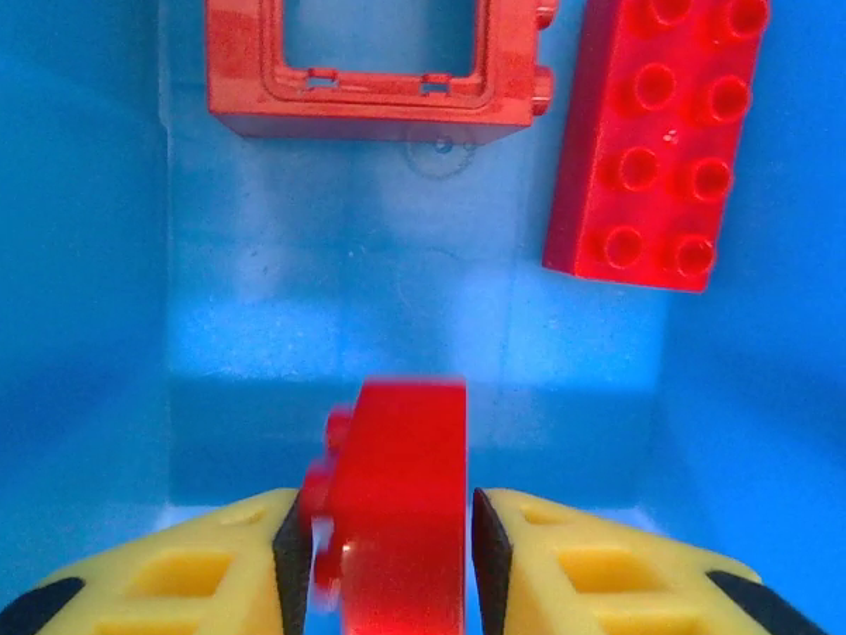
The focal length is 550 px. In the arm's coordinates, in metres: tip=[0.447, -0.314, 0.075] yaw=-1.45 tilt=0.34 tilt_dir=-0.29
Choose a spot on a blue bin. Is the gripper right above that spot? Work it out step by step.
Blue bin: at (59, 251)
Spot straight below the gripper: (392, 517)
Offset right in the image ≈ -0.051 m
Offset up in the image ≈ 0.044 m
Image right, in the arm's axes = (cos(yaw), sin(yaw)) = (cos(-1.45), sin(-1.45)) = (0.121, -0.993)
Image up, in the arm's axes = (-sin(yaw), cos(yaw)) = (0.993, 0.121)
Move = offset right × image right + offset up × image up = -0.051 × (0.121, -0.993) + 0.044 × (0.993, 0.121) = (0.038, 0.056) m
New position = tip + move = (0.447, -0.314) + (0.038, 0.056) = (0.485, -0.258) m
Distance to move = √(0.038² + 0.056²) = 0.068 m
Lined up (within 0.02 m)? 0.068 ≥ 0.02, so no
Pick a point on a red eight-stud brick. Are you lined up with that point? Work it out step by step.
Red eight-stud brick: at (656, 130)
Spot straight below the gripper: (392, 517)
Offset right in the image ≈ 0.060 m
Offset up in the image ≈ 0.068 m
Image right, in the arm's axes = (cos(yaw), sin(yaw)) = (cos(-1.45), sin(-1.45)) = (0.121, -0.993)
Image up, in the arm's axes = (-sin(yaw), cos(yaw)) = (0.993, 0.121)
Move = offset right × image right + offset up × image up = 0.060 × (0.121, -0.993) + 0.068 × (0.993, 0.121) = (0.075, -0.051) m
New position = tip + move = (0.447, -0.314) + (0.075, -0.051) = (0.522, -0.365) m
Distance to move = √(0.075² + (-0.051)²) = 0.091 m
Lined up (within 0.02 m)? 0.091 ≥ 0.02, so no
